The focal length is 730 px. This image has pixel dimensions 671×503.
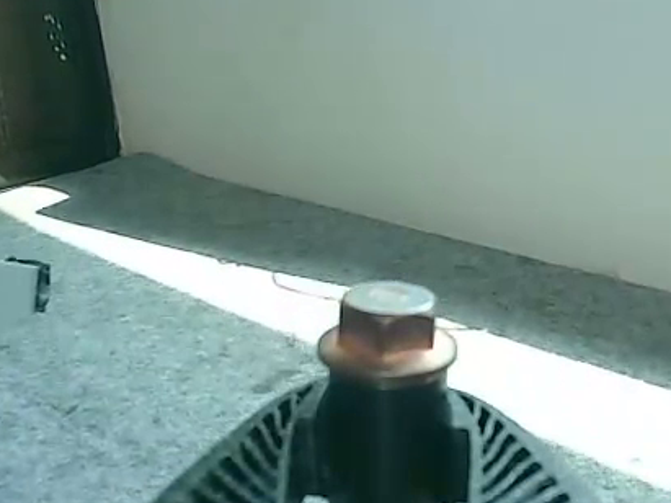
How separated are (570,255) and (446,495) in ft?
1.38

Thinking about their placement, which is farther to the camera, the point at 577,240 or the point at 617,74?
the point at 577,240

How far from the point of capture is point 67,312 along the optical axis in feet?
1.62

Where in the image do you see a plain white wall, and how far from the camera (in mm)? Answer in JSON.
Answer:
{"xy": [539, 82], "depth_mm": 481}

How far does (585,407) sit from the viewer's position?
1.187ft

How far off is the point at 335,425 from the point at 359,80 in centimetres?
49.2

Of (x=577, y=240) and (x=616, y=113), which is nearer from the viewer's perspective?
(x=616, y=113)

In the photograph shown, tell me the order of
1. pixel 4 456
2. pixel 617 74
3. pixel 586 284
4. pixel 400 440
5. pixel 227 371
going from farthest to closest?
pixel 586 284 > pixel 617 74 > pixel 227 371 > pixel 4 456 > pixel 400 440

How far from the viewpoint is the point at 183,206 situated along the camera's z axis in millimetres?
666

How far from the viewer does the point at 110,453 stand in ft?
1.17

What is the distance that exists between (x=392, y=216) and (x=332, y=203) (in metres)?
0.07

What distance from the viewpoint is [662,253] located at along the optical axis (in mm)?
464

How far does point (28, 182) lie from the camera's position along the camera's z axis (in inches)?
29.33

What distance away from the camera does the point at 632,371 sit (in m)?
0.39

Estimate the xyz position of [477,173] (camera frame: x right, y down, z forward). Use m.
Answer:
(0.105, -0.058, 0.537)

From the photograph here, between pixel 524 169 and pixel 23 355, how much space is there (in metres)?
0.34

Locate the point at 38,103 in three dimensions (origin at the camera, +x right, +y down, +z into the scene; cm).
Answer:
(-28.1, -14.1, 75.0)

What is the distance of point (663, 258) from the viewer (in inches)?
18.28
